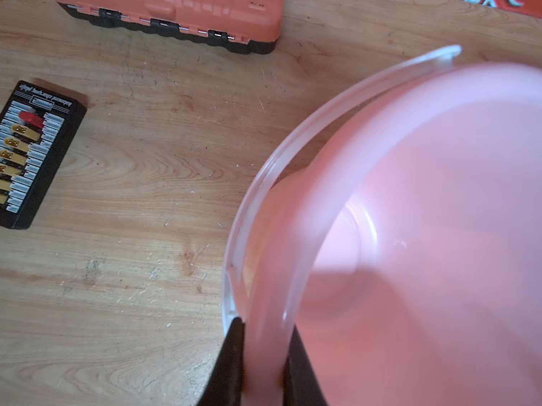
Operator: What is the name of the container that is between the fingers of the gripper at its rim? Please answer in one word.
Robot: Bucket
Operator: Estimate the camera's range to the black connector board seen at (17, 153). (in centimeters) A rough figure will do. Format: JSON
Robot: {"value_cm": 24}
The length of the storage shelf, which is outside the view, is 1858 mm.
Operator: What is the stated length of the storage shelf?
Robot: The stated length of the storage shelf is 1858 mm.
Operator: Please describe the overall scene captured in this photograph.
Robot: A dark gripper at the bottom of the view is positioned at the rim of a large pink plastic bucket with a pale handle. The bucket rests on a wooden surface with visible grain. A black board with metallic and yellowish parts lies to the left, and part of a reddish-orange case with black edging is visible at the top.
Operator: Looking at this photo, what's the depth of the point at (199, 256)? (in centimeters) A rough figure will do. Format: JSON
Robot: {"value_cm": 27}
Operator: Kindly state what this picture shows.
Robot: The picture shows a gripper at the rim of a pink plastic bucket on a wooden surface, with a black board and a reddish-orange case nearby.
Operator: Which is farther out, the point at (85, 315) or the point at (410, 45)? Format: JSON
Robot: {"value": "point at (410, 45)"}
